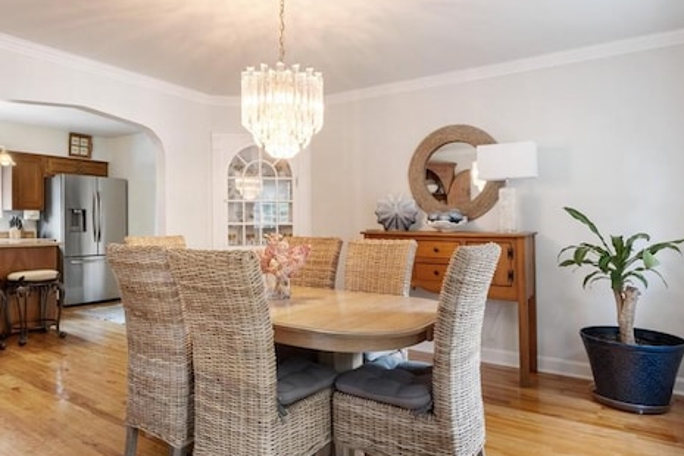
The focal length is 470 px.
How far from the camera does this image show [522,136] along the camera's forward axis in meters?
3.81

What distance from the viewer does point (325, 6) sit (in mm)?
2688

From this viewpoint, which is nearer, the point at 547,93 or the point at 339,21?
the point at 339,21

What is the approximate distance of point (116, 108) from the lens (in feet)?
12.3

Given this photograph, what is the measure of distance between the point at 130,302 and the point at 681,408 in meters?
3.31

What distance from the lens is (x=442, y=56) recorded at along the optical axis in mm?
3619

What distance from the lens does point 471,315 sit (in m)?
1.79

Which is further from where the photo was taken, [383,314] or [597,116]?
[597,116]

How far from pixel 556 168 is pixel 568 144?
19cm

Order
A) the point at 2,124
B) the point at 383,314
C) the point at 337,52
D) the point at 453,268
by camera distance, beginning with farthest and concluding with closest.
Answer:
1. the point at 2,124
2. the point at 337,52
3. the point at 383,314
4. the point at 453,268

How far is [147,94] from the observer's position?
401cm

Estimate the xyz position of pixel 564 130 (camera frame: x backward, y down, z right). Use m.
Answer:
(-3.67, -0.74, 1.67)

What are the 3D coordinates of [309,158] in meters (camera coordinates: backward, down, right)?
(-4.76, -0.72, -0.34)

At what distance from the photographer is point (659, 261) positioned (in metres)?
3.38

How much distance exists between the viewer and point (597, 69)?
353cm

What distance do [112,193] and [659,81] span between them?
6399mm

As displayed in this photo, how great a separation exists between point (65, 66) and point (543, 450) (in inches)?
157

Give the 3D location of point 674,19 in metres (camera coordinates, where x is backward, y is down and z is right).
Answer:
(-3.07, -1.29, 2.05)

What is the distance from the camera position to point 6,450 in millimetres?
2231

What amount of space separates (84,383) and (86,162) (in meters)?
4.63

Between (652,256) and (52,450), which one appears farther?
(652,256)

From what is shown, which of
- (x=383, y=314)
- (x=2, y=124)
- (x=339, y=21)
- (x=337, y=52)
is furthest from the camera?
(x=2, y=124)

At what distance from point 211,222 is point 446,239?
7.52ft
